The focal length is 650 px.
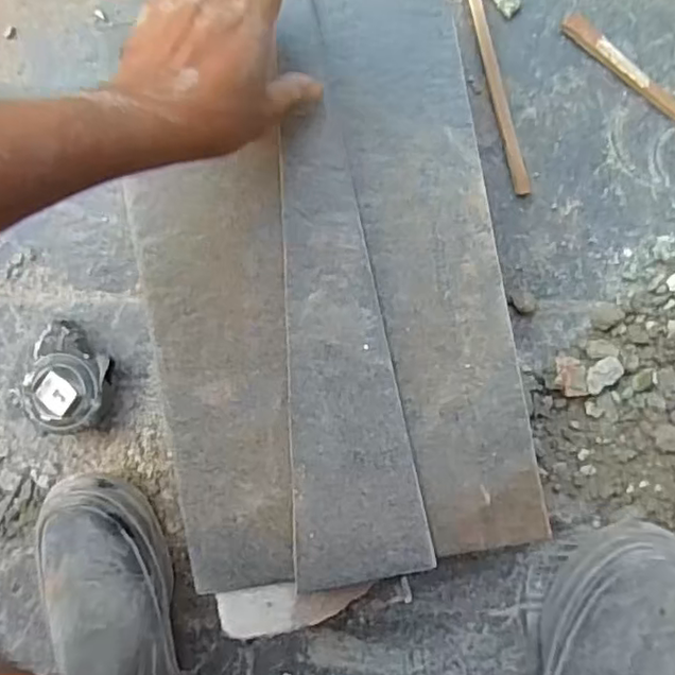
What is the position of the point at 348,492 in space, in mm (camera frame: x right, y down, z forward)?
(7, 103, 441)

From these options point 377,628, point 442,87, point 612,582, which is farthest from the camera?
point 377,628

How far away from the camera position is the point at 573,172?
506 mm

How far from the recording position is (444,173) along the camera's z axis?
426 millimetres

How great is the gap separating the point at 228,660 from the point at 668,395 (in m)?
0.415

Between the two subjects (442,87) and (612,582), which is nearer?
(442,87)

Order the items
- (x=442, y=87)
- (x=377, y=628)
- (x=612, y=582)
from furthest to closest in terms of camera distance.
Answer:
(x=377, y=628)
(x=612, y=582)
(x=442, y=87)

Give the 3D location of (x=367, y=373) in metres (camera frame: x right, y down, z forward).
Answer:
(0.020, 0.023, 0.432)

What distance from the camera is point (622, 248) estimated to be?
50.9 cm

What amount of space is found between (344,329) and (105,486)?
0.747 ft

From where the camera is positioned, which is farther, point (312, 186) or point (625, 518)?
point (625, 518)

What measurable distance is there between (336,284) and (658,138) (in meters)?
0.291

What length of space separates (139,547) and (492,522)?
10.24 inches

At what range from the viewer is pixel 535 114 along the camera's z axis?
0.502m

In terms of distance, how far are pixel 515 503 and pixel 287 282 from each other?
0.701 ft

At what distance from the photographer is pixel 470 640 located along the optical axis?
0.544 m

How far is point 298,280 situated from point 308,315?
0.95 inches

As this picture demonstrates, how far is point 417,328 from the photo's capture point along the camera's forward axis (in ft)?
1.434

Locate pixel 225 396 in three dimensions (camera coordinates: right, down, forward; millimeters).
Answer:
(-77, 40, 447)

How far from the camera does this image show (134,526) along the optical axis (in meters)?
0.497

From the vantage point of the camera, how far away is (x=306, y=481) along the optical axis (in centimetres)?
44.0

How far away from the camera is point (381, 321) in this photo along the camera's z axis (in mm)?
432

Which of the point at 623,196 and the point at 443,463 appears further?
the point at 623,196
